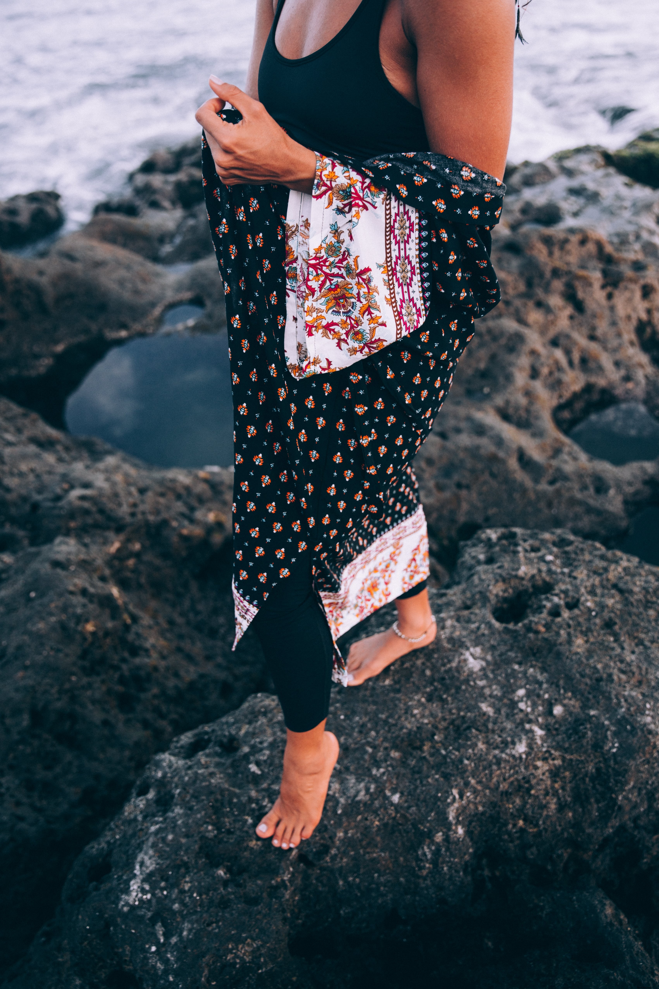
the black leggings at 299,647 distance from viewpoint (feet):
4
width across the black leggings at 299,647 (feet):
1
